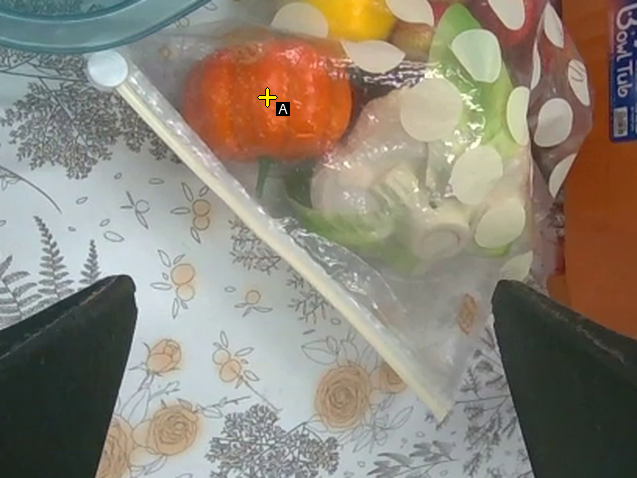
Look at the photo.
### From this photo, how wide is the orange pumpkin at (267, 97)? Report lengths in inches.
2.1 inches

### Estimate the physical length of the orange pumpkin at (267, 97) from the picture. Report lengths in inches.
3.0 inches

